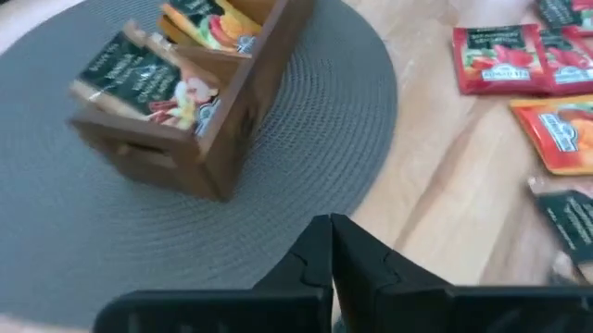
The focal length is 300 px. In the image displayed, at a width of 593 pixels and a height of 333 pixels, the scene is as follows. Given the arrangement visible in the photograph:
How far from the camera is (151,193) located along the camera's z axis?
0.19 metres

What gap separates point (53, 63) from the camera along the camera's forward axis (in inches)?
10.48

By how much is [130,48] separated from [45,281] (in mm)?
144

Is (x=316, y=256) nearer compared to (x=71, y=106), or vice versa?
(x=316, y=256)

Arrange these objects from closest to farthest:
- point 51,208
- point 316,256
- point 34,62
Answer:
point 316,256 → point 51,208 → point 34,62

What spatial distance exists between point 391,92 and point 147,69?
0.561 feet

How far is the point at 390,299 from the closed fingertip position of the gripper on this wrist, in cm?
5.7

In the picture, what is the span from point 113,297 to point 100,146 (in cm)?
8.5

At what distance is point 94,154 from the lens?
0.21 meters

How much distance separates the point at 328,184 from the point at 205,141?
0.08 m

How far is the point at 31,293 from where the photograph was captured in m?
0.16

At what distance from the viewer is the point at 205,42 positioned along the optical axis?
7.90 inches

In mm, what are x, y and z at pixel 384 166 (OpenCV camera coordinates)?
(56, -2, 196)

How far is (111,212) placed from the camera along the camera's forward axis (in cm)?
18.7

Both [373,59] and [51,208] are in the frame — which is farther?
[373,59]

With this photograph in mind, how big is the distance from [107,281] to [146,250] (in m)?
0.03

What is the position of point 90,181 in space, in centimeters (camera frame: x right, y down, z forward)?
(-14.0, 0.8, 20.0)

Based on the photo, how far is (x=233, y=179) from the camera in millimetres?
193

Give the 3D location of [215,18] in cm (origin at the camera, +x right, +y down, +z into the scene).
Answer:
(-5.9, -10.7, 21.2)

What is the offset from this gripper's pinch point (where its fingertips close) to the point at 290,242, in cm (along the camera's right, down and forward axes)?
(-1.5, 2.3, 6.3)

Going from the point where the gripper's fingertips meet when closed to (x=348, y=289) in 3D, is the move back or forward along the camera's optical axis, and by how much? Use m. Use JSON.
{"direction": "back", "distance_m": 0.030}

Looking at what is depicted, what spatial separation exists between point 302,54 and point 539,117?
7.24 inches

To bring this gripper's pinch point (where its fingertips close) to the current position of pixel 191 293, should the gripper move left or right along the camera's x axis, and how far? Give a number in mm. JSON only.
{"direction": "left", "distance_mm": 23}

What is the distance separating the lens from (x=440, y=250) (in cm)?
16.6

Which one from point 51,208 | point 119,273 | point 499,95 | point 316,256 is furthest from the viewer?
point 499,95

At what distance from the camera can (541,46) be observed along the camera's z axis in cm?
23.9

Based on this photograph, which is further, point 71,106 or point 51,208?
point 71,106
